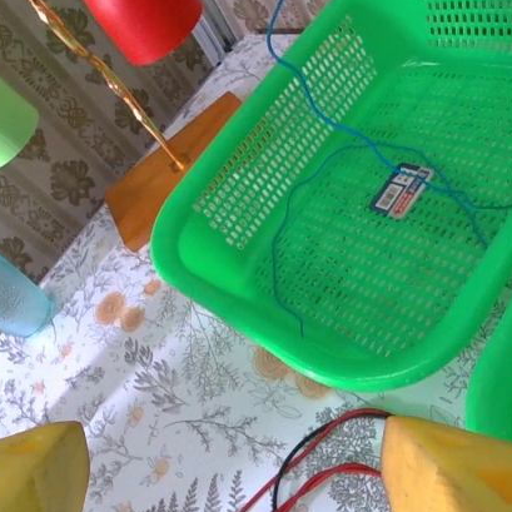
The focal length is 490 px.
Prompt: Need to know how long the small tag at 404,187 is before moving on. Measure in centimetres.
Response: 5.1 cm.

